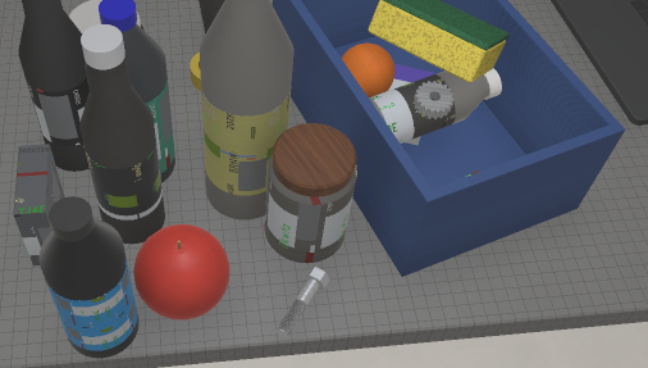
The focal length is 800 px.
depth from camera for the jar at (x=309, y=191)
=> Approximately 65.3 cm.
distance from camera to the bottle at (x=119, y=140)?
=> About 62.3 cm.
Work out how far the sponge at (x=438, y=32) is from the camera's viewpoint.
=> I'd say 74.7 cm.
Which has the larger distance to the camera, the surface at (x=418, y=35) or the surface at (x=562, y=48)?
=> I'd go with the surface at (x=562, y=48).
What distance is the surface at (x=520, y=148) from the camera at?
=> About 84.8 cm.
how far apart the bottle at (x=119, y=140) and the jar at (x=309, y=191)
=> Looks like 15.8 cm.
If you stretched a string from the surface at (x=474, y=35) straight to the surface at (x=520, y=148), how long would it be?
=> Estimated: 15.9 cm.
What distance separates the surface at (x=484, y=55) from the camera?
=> Looks like 73.7 cm.
